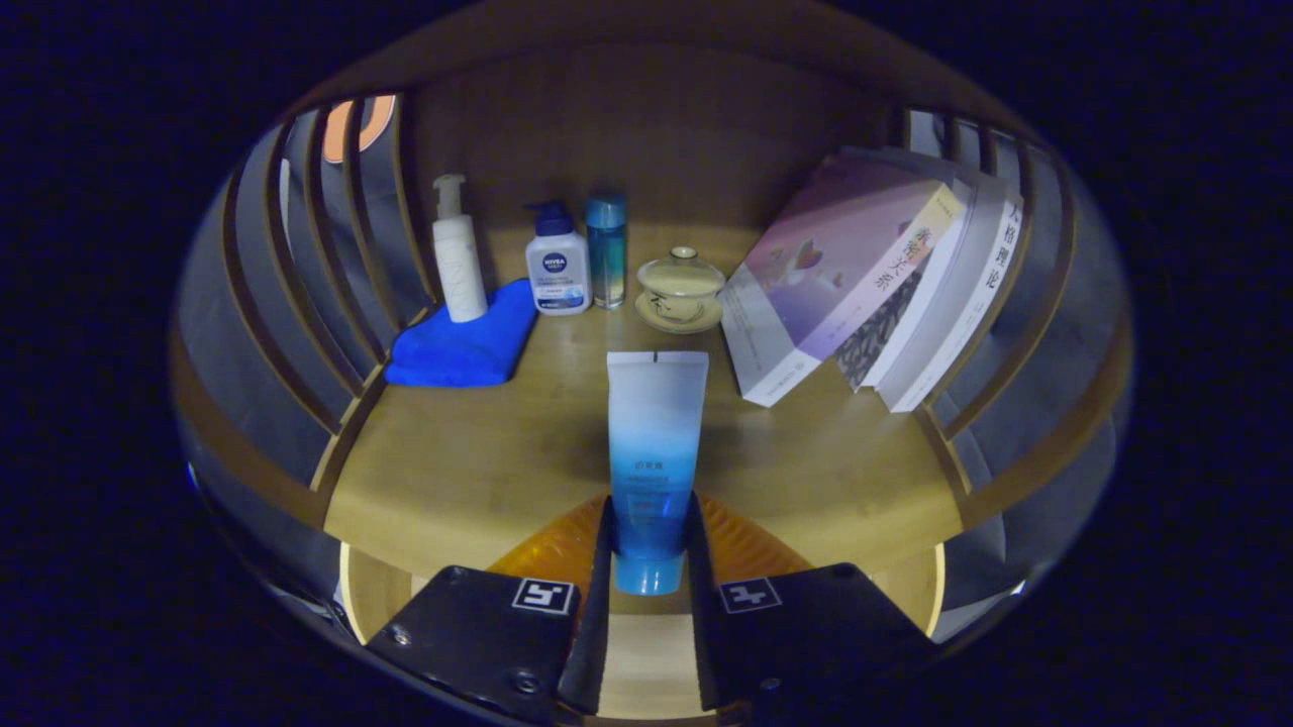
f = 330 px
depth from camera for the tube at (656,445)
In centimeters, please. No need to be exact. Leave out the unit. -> 11
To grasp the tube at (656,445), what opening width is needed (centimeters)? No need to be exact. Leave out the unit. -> 3
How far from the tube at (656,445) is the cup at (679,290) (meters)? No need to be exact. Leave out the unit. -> 0.19
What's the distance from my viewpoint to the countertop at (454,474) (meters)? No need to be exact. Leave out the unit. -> 0.18
